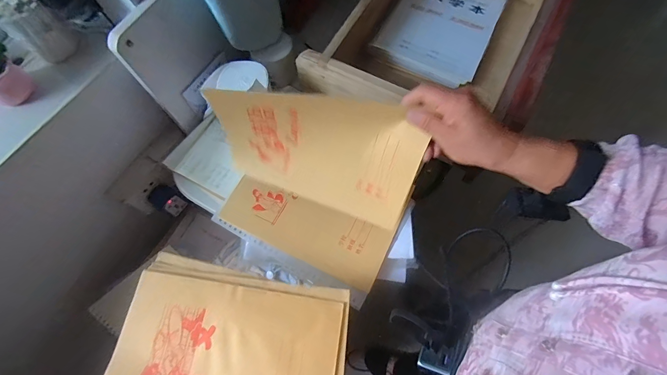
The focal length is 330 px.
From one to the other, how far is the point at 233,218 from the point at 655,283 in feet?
1.538

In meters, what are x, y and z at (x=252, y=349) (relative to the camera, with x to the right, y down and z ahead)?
(-0.094, 0.188, 0.381)

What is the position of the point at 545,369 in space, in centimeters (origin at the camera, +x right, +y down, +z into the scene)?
(15.5, 13.4, 24.1)

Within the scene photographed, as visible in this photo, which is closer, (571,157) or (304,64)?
(571,157)

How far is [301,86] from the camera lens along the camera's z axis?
0.648 m

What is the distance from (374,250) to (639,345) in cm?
31.3

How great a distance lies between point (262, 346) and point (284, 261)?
0.448 feet

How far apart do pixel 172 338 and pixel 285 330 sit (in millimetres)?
132

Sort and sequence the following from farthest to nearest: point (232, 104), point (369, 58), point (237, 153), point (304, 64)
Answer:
point (369, 58)
point (304, 64)
point (237, 153)
point (232, 104)

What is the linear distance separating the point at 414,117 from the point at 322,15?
0.448 m

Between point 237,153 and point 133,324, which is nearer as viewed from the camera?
point 133,324

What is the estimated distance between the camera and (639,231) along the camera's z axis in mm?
315

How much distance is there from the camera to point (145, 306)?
15.39 inches

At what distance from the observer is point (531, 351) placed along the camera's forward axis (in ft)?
0.889

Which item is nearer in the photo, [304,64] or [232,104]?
[232,104]

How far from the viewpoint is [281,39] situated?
588 millimetres

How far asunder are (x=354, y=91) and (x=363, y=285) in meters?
0.303

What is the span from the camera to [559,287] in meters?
0.303

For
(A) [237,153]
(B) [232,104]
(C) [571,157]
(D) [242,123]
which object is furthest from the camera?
(A) [237,153]

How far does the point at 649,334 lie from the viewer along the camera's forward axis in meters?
0.199

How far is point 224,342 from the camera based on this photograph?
38.6 centimetres

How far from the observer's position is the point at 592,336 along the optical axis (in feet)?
0.758

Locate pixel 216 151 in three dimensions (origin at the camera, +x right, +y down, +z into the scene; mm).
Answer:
(-206, -64, 580)
